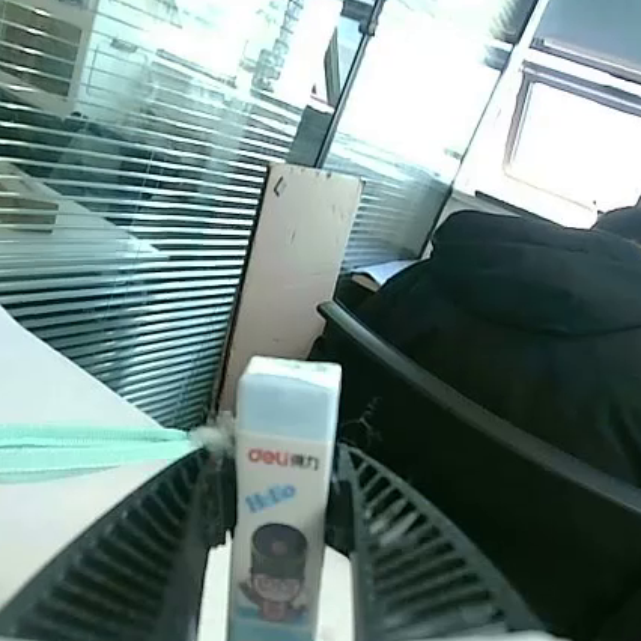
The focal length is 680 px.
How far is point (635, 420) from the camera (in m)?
0.752
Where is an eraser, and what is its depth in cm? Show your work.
Pixel: (280, 516)
Edge pixels: (235, 527), (323, 536)
Size in pixels = √((323 - 235)² + (536 - 527)²) = 88 px
Actual size ≈ 1.7 cm
Depth = focal length × actual size / size in pixels = 680 × 1.7 / 88 = 13.1 cm
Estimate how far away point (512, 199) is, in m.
2.141
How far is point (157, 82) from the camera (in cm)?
101.4
